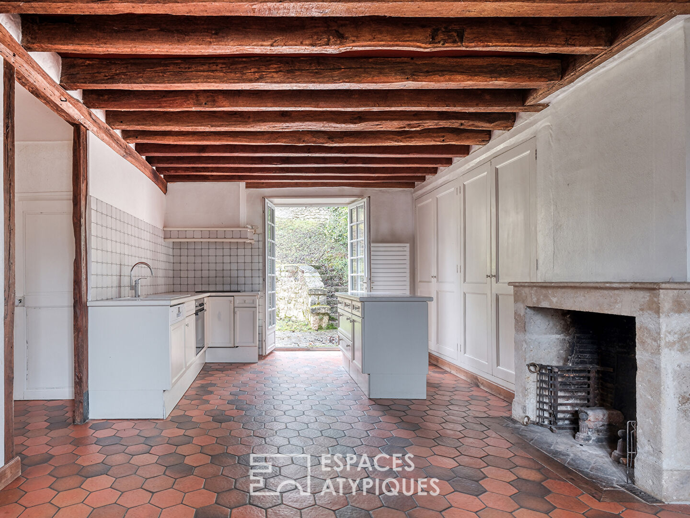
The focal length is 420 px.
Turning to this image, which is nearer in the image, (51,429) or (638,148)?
(638,148)

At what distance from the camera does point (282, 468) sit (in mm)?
2367

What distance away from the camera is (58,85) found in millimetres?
2736

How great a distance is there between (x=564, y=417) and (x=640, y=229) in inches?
56.7

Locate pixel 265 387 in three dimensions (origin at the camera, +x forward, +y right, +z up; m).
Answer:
(4.13, -0.77, -1.26)

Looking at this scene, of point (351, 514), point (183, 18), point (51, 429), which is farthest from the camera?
point (51, 429)

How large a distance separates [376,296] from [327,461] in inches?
65.6

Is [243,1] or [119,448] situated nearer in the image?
[243,1]

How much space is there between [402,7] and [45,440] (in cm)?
338

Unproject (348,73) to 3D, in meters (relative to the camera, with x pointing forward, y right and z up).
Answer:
(2.74, 0.02, 1.20)

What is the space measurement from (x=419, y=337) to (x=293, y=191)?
127 inches

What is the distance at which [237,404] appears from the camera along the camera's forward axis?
3.60m

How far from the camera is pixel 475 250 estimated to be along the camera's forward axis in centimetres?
430

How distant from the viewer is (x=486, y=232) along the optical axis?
409 cm

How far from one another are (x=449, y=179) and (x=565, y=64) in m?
2.24

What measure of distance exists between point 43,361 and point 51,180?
1.58 m

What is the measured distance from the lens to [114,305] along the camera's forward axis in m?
3.23

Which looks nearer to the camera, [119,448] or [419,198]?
[119,448]

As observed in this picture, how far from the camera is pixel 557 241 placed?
3088 millimetres

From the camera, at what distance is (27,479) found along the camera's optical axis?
2254 millimetres

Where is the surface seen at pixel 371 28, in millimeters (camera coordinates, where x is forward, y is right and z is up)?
(2316, 145, 1259)

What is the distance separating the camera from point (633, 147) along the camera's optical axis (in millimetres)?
2383

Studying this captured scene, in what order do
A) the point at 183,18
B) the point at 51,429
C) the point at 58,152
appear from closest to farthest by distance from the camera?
the point at 183,18 < the point at 51,429 < the point at 58,152
